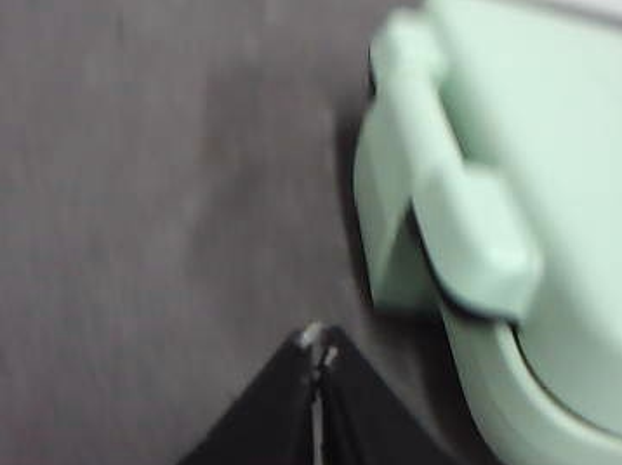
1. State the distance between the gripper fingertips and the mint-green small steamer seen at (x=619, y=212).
approx. 163 mm
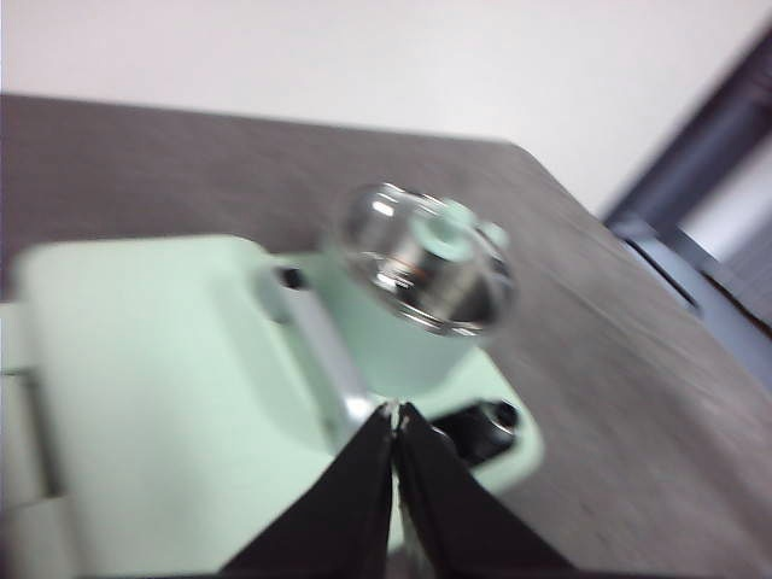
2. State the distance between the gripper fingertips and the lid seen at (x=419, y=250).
approx. 333 mm
